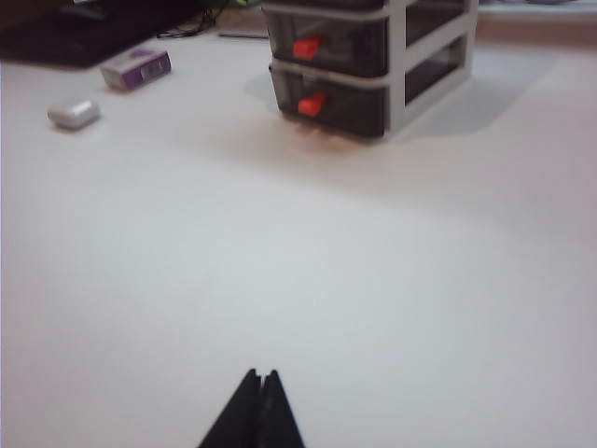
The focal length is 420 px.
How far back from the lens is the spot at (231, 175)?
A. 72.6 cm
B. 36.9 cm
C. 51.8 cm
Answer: B
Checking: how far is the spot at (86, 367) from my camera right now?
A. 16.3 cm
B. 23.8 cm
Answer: B
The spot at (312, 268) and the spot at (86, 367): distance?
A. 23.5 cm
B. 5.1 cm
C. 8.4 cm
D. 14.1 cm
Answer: D
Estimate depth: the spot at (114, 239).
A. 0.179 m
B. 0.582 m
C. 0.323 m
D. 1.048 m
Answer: C
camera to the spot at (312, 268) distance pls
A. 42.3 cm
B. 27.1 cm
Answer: B
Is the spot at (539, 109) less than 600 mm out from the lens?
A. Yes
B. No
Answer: A
